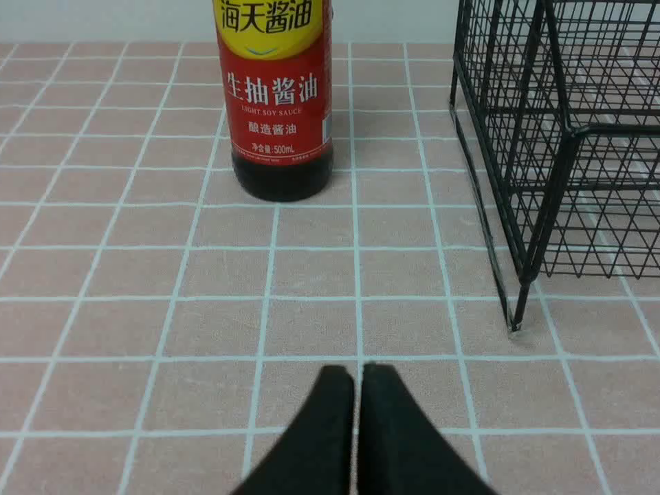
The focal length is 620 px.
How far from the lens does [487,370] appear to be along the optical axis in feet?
0.950

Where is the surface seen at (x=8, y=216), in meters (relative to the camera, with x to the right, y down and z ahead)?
(-0.192, -0.019, 0.379)

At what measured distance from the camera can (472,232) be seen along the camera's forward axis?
0.365 metres

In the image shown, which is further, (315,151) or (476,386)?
(315,151)

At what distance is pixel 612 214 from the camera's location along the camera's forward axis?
1.228 ft

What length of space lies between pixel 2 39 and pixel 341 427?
0.610 metres

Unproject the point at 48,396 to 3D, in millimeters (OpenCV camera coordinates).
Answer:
(-126, 67, 281)

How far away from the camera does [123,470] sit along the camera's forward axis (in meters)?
0.254

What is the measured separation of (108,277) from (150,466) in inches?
4.72

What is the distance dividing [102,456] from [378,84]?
354 mm

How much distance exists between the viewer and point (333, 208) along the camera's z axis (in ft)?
1.254

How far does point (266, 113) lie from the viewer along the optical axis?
347 mm

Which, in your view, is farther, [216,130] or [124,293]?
[216,130]

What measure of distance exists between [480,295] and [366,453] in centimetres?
23.9

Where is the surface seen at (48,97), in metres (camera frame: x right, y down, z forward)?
(-0.217, -0.116, 0.490)

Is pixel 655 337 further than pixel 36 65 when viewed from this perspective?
No

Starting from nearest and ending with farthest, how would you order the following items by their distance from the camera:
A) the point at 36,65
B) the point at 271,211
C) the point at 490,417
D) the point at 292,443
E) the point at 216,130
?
the point at 292,443
the point at 490,417
the point at 271,211
the point at 216,130
the point at 36,65

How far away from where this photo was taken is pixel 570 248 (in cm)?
35.2

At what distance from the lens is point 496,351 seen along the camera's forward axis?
0.297 m

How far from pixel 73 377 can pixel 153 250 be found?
0.089 meters

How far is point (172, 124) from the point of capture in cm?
45.9

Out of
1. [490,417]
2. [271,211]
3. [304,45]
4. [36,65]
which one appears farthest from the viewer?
[36,65]

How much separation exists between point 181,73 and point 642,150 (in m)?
0.359
